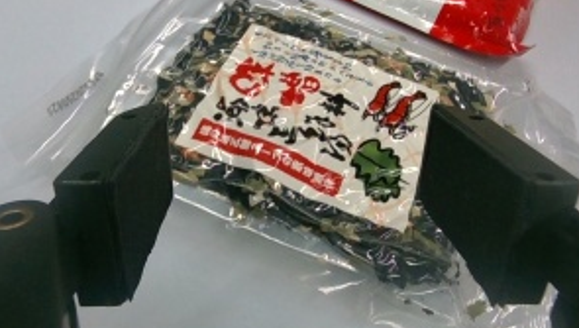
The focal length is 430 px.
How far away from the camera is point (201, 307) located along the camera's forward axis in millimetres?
181

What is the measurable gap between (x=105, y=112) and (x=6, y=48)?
0.281ft

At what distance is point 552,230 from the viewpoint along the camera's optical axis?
7.8cm

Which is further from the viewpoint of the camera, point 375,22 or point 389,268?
point 375,22

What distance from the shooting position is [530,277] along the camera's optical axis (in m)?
0.083

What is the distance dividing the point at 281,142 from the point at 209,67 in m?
0.064

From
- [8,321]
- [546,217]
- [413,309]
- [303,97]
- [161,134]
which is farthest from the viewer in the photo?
[303,97]

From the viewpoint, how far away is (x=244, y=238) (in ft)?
0.652

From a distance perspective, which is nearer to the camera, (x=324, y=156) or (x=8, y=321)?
(x=8, y=321)

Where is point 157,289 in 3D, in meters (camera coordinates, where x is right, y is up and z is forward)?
(-0.057, -0.054, 0.183)

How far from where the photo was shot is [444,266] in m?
0.196

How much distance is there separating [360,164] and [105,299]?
154mm

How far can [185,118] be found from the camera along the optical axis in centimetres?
21.8

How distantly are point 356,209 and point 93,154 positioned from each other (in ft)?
0.459

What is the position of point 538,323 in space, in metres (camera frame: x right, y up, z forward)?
(0.113, -0.072, 0.200)

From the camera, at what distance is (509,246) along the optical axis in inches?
3.18

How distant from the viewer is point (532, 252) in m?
0.080

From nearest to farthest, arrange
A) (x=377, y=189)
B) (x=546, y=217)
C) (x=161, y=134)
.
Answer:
1. (x=546, y=217)
2. (x=161, y=134)
3. (x=377, y=189)

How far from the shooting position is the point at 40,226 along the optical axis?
68 mm

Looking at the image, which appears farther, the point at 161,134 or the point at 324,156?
the point at 324,156

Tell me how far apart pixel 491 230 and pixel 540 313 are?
0.149m

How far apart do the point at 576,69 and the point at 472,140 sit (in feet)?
0.872

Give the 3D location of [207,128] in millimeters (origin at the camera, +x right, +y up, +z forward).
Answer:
(-42, 18, 215)
